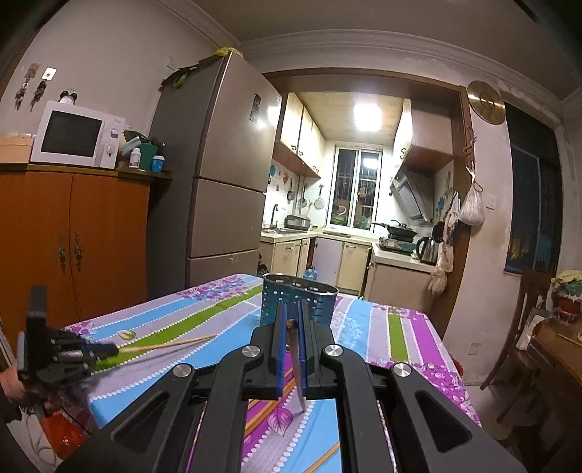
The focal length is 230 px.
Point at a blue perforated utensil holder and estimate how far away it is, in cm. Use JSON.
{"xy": [283, 288], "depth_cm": 41.2}
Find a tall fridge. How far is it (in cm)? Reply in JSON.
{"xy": [217, 123], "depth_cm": 85.8}
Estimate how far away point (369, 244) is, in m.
2.87
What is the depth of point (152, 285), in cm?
106.6
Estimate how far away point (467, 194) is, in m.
1.03
